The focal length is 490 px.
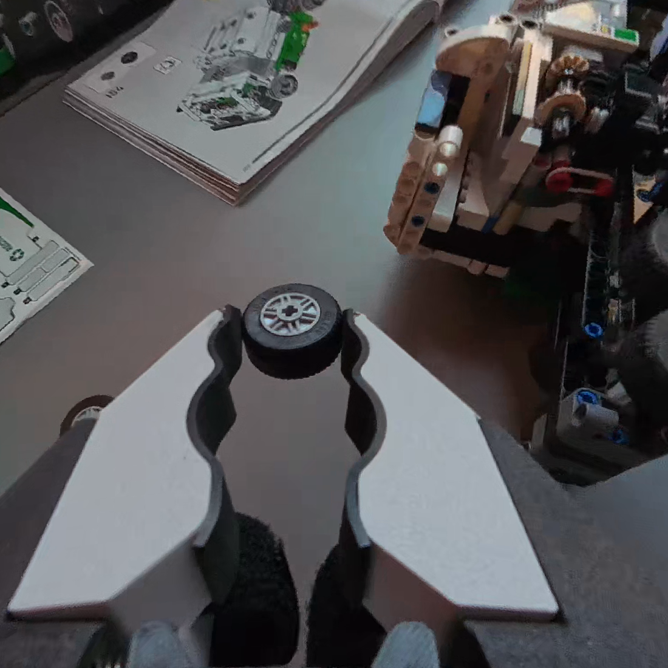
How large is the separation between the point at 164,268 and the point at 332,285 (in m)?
0.092

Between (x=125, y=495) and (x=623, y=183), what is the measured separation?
17.8cm

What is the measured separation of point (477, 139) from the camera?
211 mm

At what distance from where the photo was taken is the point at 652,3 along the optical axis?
0.712 feet

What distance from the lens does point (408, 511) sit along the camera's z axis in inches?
2.98

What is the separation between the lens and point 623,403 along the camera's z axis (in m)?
0.139

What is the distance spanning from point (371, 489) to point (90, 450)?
0.163 ft

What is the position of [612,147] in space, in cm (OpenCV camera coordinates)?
(8.9, -5.8, 17.3)

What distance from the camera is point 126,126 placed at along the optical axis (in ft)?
1.038

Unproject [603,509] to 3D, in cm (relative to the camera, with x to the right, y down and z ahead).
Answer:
(9.8, 6.6, 18.5)

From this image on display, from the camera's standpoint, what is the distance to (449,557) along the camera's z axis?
0.069m

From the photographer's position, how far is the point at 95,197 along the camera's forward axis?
0.291m

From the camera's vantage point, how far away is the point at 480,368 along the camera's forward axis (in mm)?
217

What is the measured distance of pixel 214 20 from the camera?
1.170 ft

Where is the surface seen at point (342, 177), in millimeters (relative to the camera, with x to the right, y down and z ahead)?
(3, -84, 281)
